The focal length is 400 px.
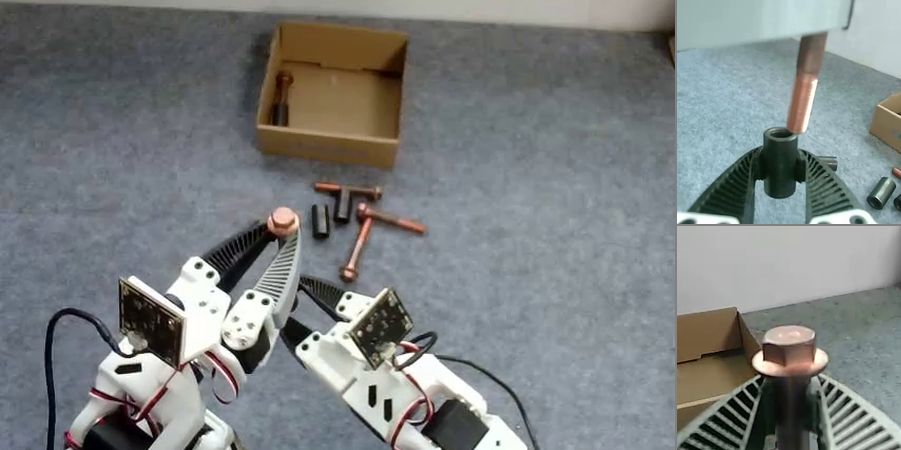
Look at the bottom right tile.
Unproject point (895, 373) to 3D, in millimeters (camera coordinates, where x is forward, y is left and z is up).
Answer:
(481, -127, -43)

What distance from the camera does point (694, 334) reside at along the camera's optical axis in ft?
1.53

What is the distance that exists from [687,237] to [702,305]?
3.83 inches

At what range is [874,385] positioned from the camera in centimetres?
45.9

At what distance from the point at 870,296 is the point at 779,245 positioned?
196mm

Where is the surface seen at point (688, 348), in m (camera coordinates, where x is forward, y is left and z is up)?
(0.467, 0.114, -0.012)

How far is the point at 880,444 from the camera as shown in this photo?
0.306 feet

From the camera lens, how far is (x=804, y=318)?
0.59 m

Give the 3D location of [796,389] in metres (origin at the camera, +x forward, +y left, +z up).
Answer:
(0.119, -0.002, -0.015)

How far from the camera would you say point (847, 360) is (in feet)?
1.64

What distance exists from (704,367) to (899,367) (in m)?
0.23

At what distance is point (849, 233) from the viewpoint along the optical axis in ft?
2.00

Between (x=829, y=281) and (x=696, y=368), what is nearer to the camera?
(x=696, y=368)

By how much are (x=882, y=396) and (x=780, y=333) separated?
1.126 ft

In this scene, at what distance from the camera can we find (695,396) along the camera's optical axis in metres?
0.42

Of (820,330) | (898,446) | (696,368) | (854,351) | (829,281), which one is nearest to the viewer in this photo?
(898,446)

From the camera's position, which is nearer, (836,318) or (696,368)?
(696,368)

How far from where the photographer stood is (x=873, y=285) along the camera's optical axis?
689mm

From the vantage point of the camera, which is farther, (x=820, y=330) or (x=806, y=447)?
(x=820, y=330)

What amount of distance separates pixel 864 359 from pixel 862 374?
0.03m

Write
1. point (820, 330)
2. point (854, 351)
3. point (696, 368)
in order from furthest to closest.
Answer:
point (820, 330) > point (854, 351) > point (696, 368)

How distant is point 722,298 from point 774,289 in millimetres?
80

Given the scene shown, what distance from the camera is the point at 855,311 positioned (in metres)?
0.62
